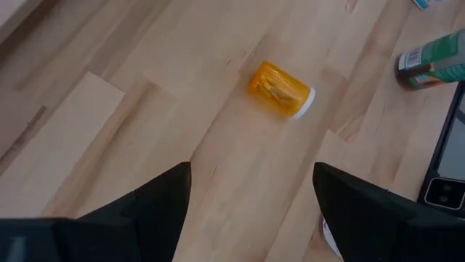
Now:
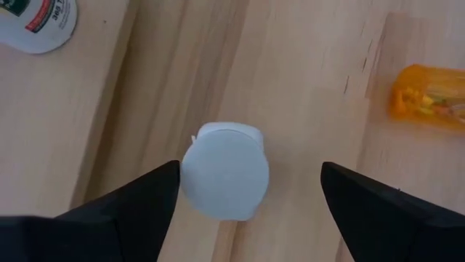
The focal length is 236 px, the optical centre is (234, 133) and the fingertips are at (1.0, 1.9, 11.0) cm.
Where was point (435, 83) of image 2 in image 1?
[273, 75]
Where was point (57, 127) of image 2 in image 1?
out of view
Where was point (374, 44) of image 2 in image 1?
[253, 45]
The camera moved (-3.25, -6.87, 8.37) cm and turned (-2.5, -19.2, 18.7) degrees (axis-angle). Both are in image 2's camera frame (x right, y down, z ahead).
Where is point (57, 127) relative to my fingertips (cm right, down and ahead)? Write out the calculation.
Match in image 1: out of view, so can't triangulate
Estimated depth ~ 14.5 cm
Right of the camera = (x - centre x) * depth / focal length = (57 - 234) * 14.5 / 236 = -10.9 cm
Down from the camera = (y - centre y) * depth / focal length = (127 - 133) * 14.5 / 236 = -0.4 cm
Offset = (right, down, depth) - fingertips = (-10.9, -0.4, 14.5) - (1.0, 1.9, 11.0) = (-11.9, -2.3, 3.5) cm
Between the fingers? no
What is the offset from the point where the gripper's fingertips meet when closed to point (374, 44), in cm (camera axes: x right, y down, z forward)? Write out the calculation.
Match in image 1: (253, 45)
Lens distortion: small
With the camera's turn undone = (253, 45) rotated by (2.5, 19.2, -18.7) degrees = (303, 12)
Parallax in x = 303 - 374 = -71 px
Pixels from centre = 303 - 234 = 69 px
Depth = (focal length * move right - pixels from centre * move ahead) / parallax = (236 * (-3.25) - 69 * 8.37) / (-71) = (-767 - 577.53) / (-71) = -1344.53 / (-71) = 18.9 cm
Right of the camera ~ 11.4 cm
Down from the camera ~ -7.2 cm
Offset = (right, down, depth) - fingertips = (11.4, -7.2, 18.9) - (1.0, 1.9, 11.0) = (10.4, -9.1, 7.9) cm
Between the fingers? no
